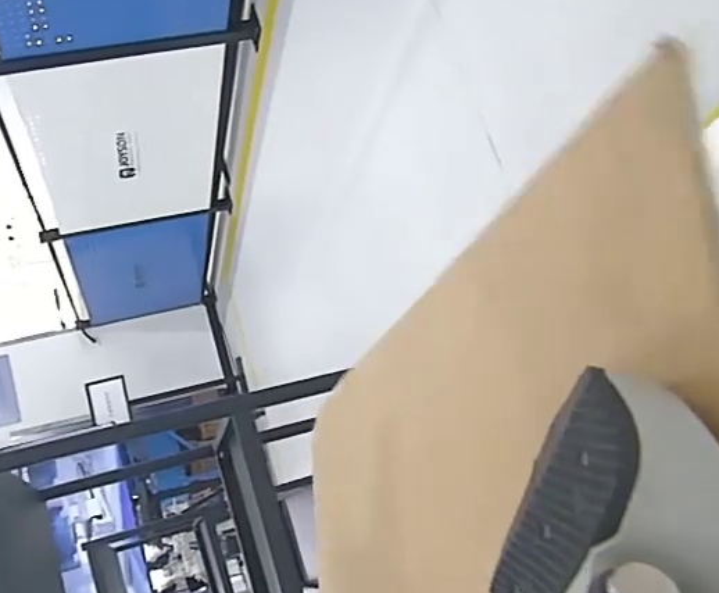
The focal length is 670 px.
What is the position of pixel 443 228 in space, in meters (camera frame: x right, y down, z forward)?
(0.210, -0.155, 1.810)

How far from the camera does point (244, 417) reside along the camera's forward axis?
2.757 feet

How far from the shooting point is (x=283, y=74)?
269.5cm

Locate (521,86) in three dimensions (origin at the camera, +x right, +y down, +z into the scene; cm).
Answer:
(31.8, -40.5, 141.3)

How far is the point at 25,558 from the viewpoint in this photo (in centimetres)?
86.2

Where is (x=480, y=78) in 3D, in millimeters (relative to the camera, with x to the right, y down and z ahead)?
(259, -461, 1538)

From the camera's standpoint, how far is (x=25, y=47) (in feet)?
8.273

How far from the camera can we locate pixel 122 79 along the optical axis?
9.367 feet

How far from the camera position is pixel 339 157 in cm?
234.6

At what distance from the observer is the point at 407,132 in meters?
1.884

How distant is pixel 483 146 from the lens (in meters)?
1.573

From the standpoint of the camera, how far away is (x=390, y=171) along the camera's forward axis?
2020 mm
